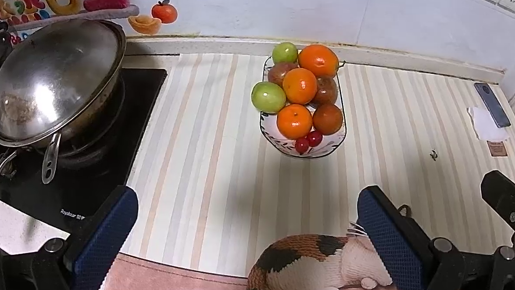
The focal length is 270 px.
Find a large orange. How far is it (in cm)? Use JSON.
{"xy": [318, 59], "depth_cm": 51.3}
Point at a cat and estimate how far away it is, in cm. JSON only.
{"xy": [306, 269], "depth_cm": 33.9}
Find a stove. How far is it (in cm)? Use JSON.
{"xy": [96, 162], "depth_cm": 44.8}
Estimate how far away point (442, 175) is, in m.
0.417
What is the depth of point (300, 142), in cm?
43.7
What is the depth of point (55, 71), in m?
0.347
